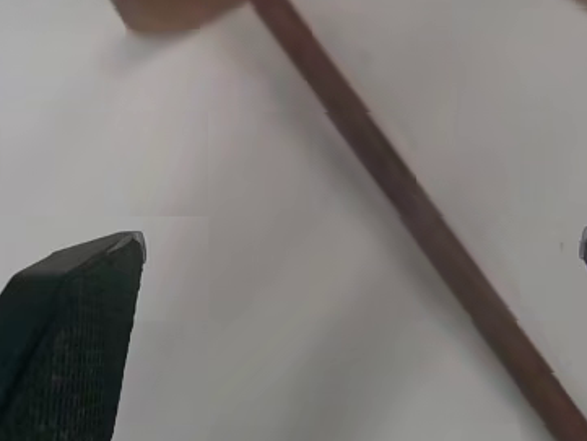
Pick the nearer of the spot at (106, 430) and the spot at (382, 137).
the spot at (106, 430)
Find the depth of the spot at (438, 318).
8.4 inches
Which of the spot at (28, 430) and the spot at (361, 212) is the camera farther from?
the spot at (361, 212)
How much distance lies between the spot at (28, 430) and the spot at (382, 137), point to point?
6.0 inches
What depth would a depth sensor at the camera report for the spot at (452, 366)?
8.3 inches
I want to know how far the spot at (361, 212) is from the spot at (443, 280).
1.4 inches
